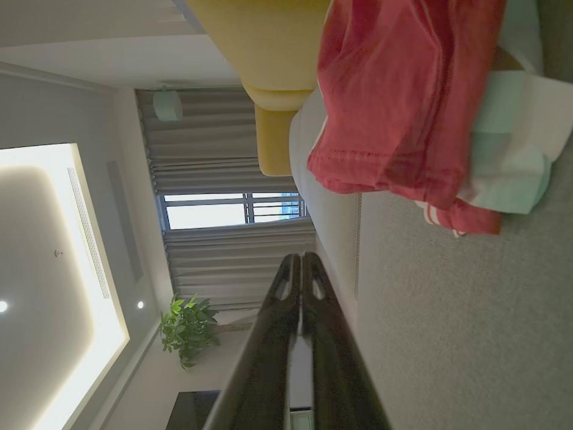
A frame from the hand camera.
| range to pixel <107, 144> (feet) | 10.8 |
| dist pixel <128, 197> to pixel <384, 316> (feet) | 12.9 |
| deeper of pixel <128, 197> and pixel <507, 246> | pixel <128, 197> |
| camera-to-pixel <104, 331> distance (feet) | 9.5 |
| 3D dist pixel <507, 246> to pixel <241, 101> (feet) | 12.1 |
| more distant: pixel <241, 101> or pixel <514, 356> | pixel <241, 101> |
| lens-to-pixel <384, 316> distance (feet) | 1.0 |
